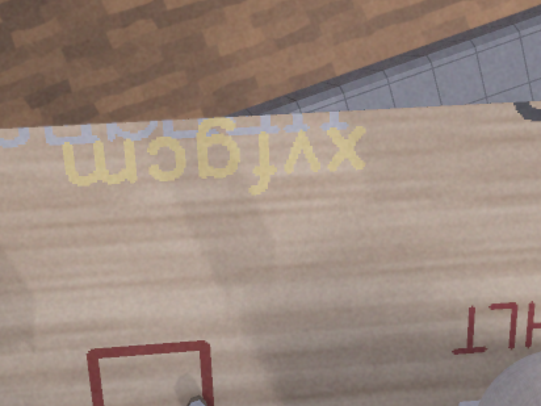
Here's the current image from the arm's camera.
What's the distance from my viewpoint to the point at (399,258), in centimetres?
17.2 cm
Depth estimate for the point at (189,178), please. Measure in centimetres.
15.9 cm
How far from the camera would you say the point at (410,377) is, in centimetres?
18.2 cm
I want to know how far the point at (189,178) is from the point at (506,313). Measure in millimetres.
102 mm
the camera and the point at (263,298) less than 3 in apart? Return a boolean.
False
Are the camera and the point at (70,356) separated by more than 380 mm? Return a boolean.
False
